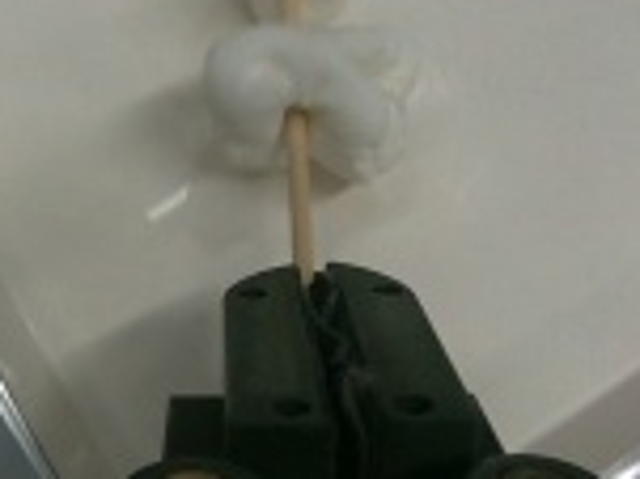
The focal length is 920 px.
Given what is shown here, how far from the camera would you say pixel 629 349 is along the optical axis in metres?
0.14

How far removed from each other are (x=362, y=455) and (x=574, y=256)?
0.235 feet

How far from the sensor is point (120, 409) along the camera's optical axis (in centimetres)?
11.6

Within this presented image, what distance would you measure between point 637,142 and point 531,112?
17mm

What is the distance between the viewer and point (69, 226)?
12.6 centimetres

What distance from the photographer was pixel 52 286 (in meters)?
0.12

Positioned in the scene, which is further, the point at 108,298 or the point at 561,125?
the point at 561,125

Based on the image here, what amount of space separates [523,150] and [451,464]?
78 millimetres

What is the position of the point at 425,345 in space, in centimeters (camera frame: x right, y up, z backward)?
(1.0, -1.0, -9.0)

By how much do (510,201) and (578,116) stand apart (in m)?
0.02

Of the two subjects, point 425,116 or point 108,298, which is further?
point 425,116

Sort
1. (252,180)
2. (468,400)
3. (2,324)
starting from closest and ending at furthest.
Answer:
(468,400), (2,324), (252,180)

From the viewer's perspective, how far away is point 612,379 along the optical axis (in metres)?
0.13

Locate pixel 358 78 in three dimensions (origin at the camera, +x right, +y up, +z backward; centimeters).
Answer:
(0.4, 1.7, -10.2)

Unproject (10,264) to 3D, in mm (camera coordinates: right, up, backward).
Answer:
(-42, -3, -121)

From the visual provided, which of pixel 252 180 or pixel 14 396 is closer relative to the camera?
pixel 14 396

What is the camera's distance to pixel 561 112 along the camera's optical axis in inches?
5.93

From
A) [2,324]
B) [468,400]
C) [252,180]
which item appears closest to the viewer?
[468,400]

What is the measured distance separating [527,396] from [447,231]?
26mm

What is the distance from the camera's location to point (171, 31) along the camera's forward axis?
0.470 feet

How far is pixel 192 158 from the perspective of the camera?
134 millimetres

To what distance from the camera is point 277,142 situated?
0.11m

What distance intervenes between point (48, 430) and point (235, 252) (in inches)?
1.42
